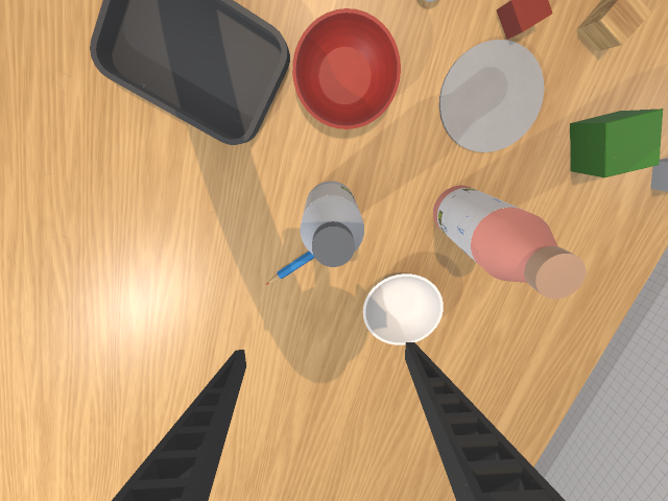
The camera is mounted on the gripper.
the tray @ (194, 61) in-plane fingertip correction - left by 113 millimeters, then up by 147 millimeters
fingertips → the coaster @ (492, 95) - 309 millimeters
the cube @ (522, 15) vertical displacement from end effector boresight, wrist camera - up by 178 millimeters
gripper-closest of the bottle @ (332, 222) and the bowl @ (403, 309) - the bottle
